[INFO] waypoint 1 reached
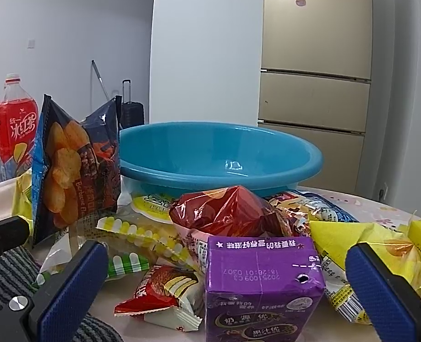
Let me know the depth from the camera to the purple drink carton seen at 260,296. ~14.0 cm.
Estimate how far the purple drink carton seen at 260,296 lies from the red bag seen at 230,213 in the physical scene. ~9.0 cm.
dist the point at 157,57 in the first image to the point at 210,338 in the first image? ~203.5 cm.
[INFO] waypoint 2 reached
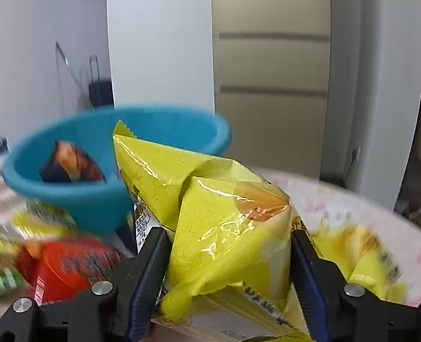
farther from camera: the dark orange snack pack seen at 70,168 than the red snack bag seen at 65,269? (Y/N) Y.
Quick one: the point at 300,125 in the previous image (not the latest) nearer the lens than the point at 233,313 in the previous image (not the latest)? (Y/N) N.
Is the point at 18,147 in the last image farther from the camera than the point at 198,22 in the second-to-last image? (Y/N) N.
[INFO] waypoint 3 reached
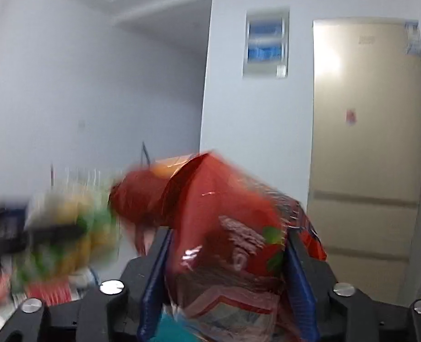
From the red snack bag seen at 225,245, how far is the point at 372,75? ~122.8 cm.
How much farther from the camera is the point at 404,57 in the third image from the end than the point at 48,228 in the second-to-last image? 92.9 cm.
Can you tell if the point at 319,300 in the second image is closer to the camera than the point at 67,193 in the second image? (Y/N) Y.
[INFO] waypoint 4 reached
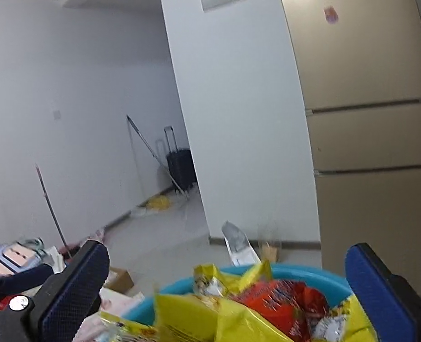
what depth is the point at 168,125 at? ~353.8 cm.
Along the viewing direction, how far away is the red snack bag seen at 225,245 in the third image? ~9.5 cm.
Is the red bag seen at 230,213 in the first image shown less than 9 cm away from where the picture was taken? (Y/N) N.
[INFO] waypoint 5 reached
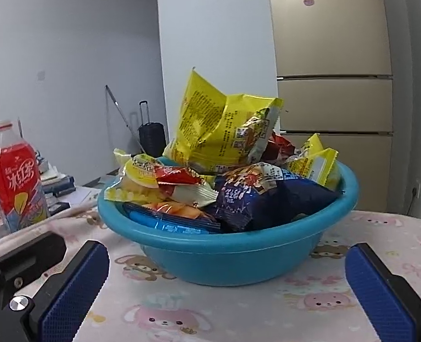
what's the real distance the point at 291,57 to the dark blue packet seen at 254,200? ~105.8 cm.
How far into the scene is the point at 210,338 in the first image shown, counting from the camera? ~16.6 cm.
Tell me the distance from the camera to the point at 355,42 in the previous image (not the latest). ~82.6 cm.
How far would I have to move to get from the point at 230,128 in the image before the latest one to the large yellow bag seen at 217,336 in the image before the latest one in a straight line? ~163.4 cm.
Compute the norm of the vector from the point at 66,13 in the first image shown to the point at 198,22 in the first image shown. ~161.3 cm.
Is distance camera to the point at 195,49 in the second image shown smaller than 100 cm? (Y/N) N.
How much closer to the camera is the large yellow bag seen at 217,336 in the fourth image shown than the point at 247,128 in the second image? 111.5 cm.
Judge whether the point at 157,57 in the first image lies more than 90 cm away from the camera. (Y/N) Y.
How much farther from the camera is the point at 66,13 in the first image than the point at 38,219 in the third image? 213.9 cm.
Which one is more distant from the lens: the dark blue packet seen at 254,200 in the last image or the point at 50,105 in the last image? The point at 50,105 in the last image.
